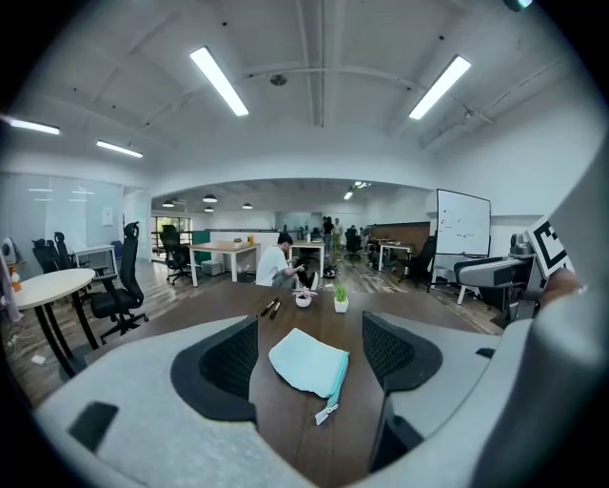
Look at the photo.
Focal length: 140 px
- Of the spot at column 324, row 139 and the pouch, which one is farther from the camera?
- The spot at column 324, row 139
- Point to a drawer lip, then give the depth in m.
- I don't see any drawer lip in this image.
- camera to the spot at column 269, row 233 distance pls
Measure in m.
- 2.96 metres
